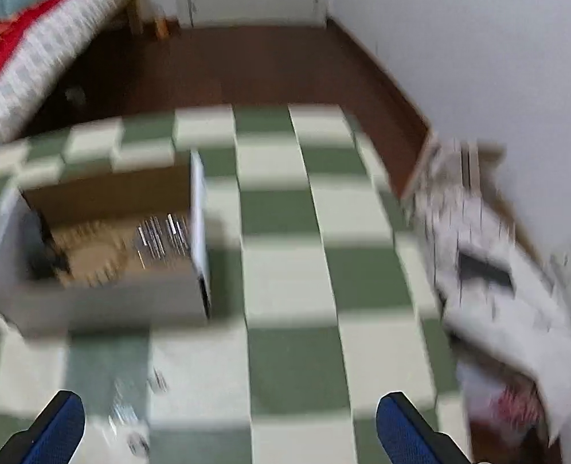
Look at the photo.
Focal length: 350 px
Range to the point at x=278, y=371? Tell me briefly.
Answer:
Roughly 24.8 cm.
Relative to the camera, is the point at x=188, y=40 nearer than the point at x=123, y=370? (yes/no)
Answer:
No.
depth of the point at x=167, y=180
Tell me briefly.
Answer:
Somewhere near 29.8 cm.
What's the distance from my viewpoint to the point at x=499, y=379? Tell me briefly.
Answer:
54.4 cm or so.
From the camera, how far is the point at x=136, y=456? Answer in a sentence.
Answer:
The camera is 19.3 cm from the point at x=136, y=456.
So how far away from us is the point at x=117, y=156 in this picture? Answer in a sentence.
Answer:
Its depth is about 38.9 cm.
